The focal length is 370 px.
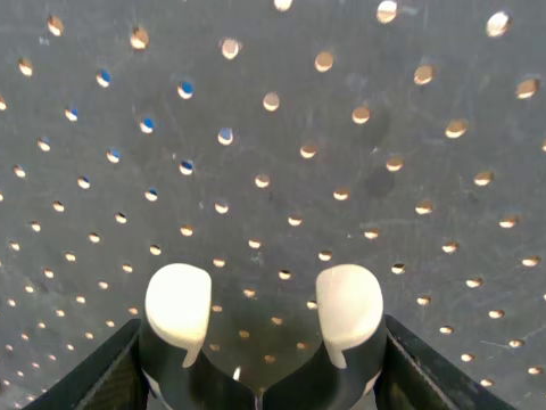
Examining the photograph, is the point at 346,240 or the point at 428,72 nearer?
the point at 428,72

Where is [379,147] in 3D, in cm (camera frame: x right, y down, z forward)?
(3.1, -1.7, 11.1)

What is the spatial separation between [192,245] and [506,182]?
105 mm

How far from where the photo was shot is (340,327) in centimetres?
7.9

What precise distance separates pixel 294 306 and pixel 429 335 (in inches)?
2.16

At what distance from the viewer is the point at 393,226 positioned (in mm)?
124

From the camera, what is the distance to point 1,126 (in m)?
0.122

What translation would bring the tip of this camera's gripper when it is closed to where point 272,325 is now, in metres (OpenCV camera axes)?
(0.005, 0.016, 0.062)

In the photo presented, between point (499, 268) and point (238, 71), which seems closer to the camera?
point (238, 71)

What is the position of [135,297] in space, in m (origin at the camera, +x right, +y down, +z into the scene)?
(-0.061, 0.041, 0.160)

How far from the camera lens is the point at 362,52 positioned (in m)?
0.098

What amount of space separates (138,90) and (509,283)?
139 millimetres

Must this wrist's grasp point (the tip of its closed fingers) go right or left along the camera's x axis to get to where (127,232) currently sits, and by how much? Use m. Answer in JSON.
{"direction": "left", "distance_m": 0.051}

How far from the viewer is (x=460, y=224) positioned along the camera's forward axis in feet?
0.398

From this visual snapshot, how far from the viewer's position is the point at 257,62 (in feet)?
0.334

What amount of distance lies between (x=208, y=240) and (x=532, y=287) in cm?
11.5

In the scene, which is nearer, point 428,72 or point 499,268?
point 428,72

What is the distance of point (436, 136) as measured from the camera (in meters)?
0.107

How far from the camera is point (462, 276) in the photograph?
0.433 ft

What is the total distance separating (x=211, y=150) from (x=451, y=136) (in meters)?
0.071

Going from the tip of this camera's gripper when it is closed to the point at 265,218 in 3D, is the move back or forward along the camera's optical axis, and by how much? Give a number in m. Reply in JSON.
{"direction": "forward", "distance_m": 0.032}

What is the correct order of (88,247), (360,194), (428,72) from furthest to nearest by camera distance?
1. (88,247)
2. (360,194)
3. (428,72)

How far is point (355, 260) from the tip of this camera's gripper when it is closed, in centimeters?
5.4

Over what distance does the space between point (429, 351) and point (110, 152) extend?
0.109 meters

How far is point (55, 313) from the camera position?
17.4 centimetres

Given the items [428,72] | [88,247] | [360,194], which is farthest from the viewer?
[88,247]

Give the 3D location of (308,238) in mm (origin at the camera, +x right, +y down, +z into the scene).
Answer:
(12, 12, 131)
